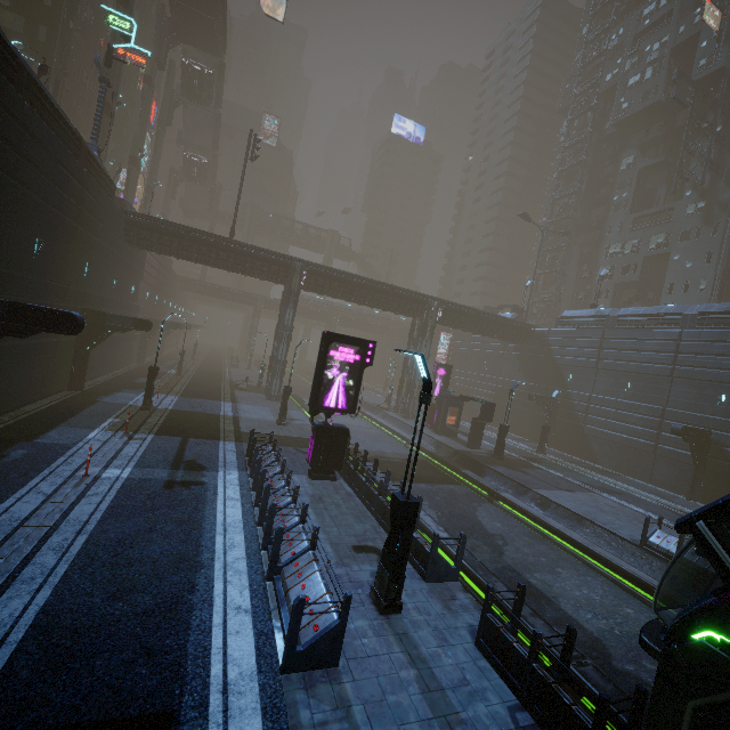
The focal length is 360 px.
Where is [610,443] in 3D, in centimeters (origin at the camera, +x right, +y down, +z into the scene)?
(2086, 663, 3097)

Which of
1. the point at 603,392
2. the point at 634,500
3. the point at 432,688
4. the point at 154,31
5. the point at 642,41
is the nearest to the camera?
the point at 432,688

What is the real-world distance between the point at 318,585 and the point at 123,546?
187 inches

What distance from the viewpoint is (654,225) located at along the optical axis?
4544cm

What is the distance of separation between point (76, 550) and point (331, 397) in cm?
904

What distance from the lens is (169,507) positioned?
34.6 ft

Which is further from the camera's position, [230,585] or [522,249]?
[522,249]

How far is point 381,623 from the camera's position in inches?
299

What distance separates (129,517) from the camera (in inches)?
379

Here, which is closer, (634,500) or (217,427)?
(217,427)

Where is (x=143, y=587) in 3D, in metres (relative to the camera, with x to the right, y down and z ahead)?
(-4.41, 4.44, 7.26)

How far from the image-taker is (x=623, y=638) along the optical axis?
10.4m

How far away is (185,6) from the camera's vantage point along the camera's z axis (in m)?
38.9

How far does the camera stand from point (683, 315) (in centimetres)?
2784

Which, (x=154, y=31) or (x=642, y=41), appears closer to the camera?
(x=154, y=31)

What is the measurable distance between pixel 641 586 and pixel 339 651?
12.5 m

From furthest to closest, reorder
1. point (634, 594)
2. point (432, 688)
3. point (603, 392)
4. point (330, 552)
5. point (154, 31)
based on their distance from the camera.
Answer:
point (154, 31) > point (603, 392) > point (634, 594) > point (330, 552) > point (432, 688)

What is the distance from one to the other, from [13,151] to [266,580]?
16968 millimetres

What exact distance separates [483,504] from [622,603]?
7393mm

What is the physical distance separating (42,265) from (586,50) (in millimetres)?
76716

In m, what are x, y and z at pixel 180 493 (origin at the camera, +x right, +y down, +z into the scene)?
(-5.81, 4.05, 11.52)

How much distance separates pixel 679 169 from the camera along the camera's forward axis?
40750mm

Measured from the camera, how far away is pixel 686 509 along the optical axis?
22234 mm
